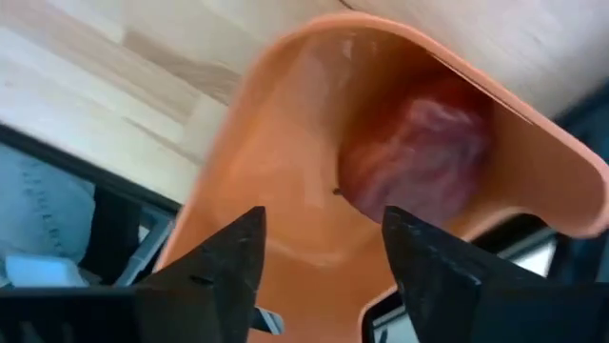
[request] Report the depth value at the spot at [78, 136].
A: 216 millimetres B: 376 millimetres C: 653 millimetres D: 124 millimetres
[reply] A: 216 millimetres
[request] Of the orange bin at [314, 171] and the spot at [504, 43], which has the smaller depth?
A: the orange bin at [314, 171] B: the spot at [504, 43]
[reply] B: the spot at [504, 43]
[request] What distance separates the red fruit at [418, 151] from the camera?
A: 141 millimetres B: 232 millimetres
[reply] A: 141 millimetres
